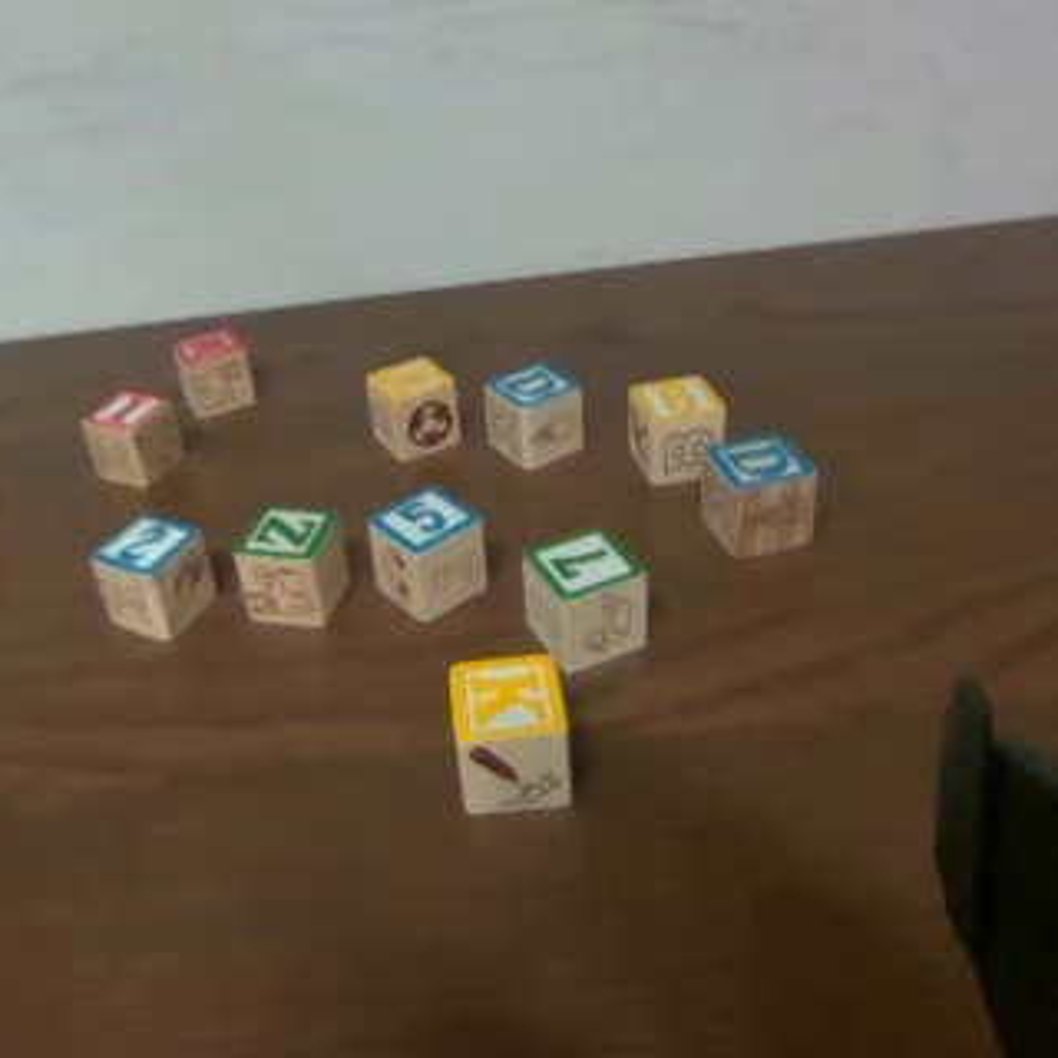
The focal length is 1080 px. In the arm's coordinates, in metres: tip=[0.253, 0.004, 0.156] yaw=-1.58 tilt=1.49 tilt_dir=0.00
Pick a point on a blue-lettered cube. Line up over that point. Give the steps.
Blue-lettered cube: at (755, 484)
Spot straight below the gripper: below the image
Gap right in the image ≈ 0.111 m
Gap up in the image ≈ 0.251 m
Image right, in the arm's axes = (cos(yaw), sin(yaw)) = (cos(-1.58), sin(-1.58)) = (-0.009, -1.000)
Image up, in the arm's axes = (-sin(yaw), cos(yaw)) = (1.000, -0.009)
Move = gap right × image right + gap up × image up = 0.111 × (-0.009, -1.000) + 0.251 × (1.000, -0.009) = (0.250, -0.113) m
Goal = tip + move = (0.253, 0.004) + (0.250, -0.113) = (0.503, -0.109) m
Distance to move = √(0.250² + (-0.113)²) = 0.274 m
Lined up before moving (within 0.02 m)? 0.274 ≥ 0.02, so no
